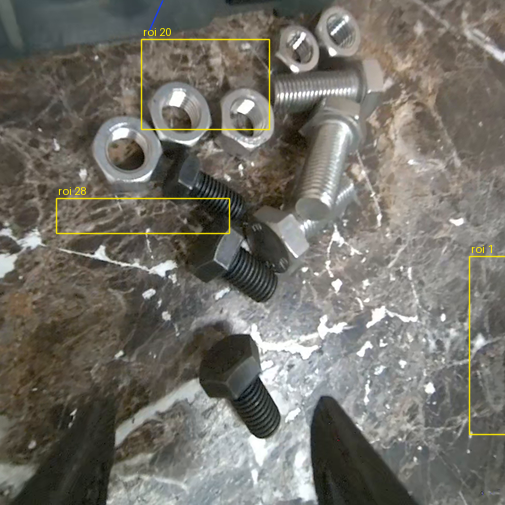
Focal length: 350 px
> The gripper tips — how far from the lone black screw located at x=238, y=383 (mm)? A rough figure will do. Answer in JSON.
{"value_mm": 26}
